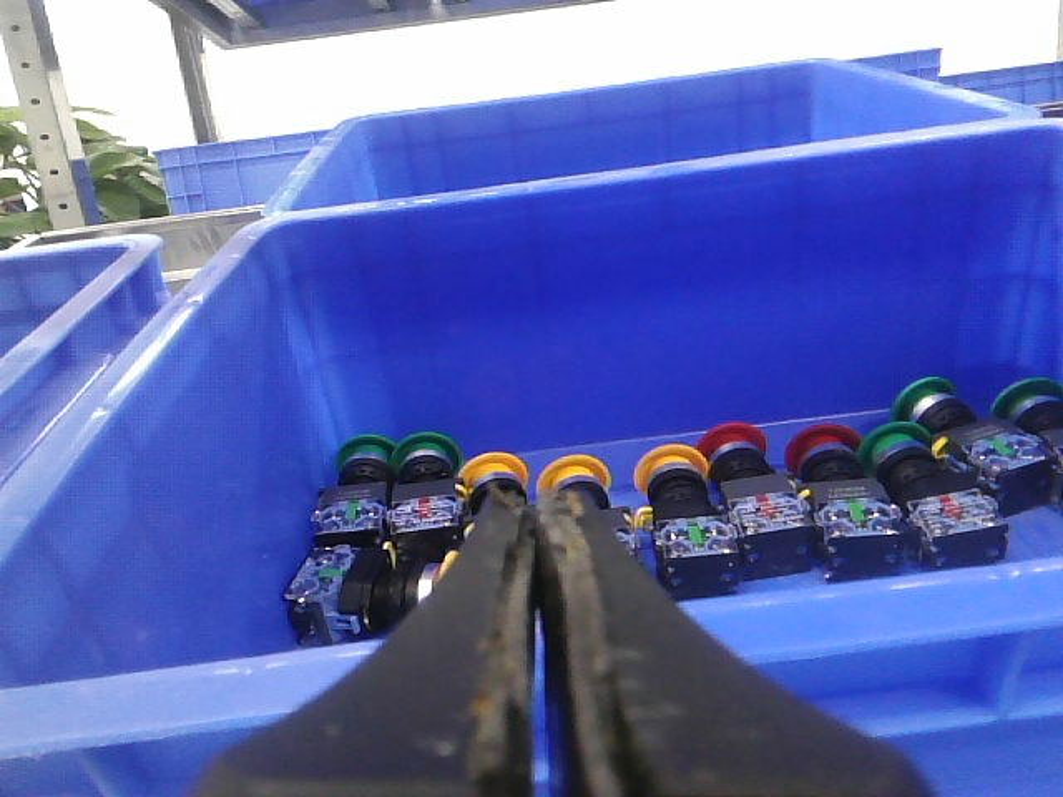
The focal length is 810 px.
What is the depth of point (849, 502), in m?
0.376
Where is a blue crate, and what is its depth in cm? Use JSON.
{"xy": [437, 150], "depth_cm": 72.6}
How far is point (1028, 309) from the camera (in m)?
0.451
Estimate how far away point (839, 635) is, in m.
0.149
